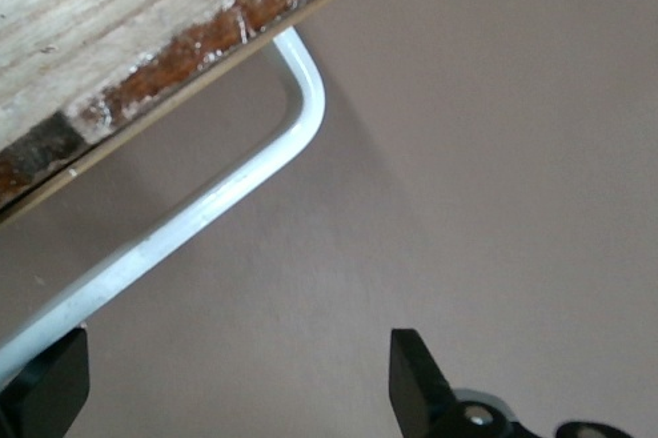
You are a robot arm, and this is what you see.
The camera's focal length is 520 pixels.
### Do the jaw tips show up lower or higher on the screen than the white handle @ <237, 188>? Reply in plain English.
The jaw tips are lower in the 2D image.

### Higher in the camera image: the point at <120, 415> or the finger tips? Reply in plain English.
The finger tips are higher in the camera image.

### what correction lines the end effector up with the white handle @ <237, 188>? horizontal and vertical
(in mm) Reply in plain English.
In the plane normal to the approach direction, the tool must move to align with the white handle @ <237, 188> by 2mm right and 57mm up.

